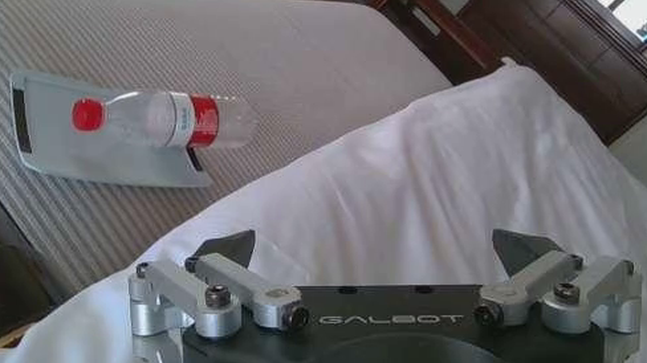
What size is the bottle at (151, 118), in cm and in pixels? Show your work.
True span ≈ 21.3 cm
Edge pixels: (72, 117), (256, 121)
Span in pixels = √((256 − 72)² + (121 − 117)²) = 184 px
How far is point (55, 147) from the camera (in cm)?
49.4
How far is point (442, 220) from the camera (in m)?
0.520
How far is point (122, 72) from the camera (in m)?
0.659
